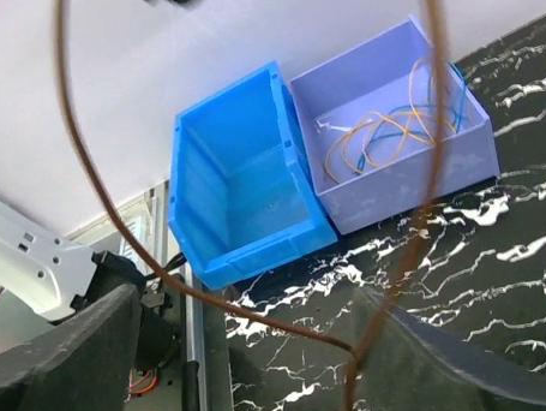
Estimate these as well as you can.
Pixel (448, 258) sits 17 inches from the camera.
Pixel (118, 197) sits 30 inches from the camera.
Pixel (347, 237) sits 20 inches from the camera.
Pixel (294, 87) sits 25 inches from the camera.
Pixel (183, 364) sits 19 inches from the camera.
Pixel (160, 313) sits 22 inches from the camera.
